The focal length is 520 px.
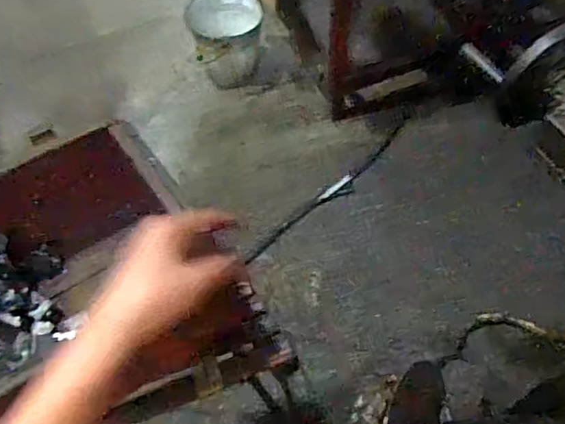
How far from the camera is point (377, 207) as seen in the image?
1.508m

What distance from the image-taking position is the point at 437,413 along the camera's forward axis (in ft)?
3.379

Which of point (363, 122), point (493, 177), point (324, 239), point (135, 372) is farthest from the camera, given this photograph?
point (363, 122)

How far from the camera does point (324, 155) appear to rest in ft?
5.635

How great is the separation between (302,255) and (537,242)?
2.050 feet

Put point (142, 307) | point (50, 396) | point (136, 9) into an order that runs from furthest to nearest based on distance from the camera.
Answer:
point (136, 9)
point (142, 307)
point (50, 396)

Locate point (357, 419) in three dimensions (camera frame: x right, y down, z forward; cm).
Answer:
(14.8, 40.8, 102.6)

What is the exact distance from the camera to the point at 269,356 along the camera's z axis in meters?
0.666

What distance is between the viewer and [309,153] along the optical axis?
1.728m

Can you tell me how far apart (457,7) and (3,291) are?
4.827 ft

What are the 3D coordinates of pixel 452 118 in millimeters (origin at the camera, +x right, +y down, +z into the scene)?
(521, -285, 1575)

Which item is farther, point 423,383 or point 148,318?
point 423,383

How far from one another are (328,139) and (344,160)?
3.46 inches

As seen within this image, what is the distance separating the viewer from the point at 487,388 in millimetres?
1067

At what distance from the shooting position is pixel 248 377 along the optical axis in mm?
652

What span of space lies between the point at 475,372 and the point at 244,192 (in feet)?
2.994

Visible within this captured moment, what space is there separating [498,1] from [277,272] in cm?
103.5

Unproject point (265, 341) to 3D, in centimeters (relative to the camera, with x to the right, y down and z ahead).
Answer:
(-2.1, 16.5, 66.8)

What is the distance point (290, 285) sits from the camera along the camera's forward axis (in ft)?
4.668

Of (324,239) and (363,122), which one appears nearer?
(324,239)

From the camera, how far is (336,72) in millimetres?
1684

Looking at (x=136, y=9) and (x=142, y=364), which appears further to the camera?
(x=136, y=9)

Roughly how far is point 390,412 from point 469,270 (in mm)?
501
